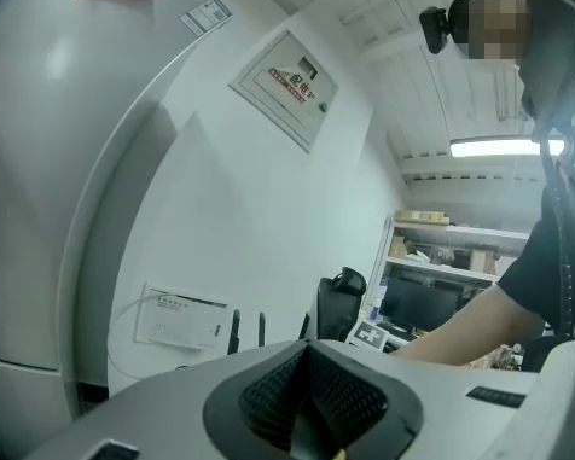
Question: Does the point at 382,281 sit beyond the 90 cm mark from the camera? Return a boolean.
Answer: true

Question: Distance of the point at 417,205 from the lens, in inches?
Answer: 93.3 in.

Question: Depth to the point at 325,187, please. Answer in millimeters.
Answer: 975 mm or so.

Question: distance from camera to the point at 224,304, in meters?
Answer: Around 0.666 m.

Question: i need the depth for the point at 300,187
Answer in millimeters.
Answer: 867 mm.

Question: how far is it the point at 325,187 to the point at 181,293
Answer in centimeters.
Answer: Around 83.3 cm, point to point.

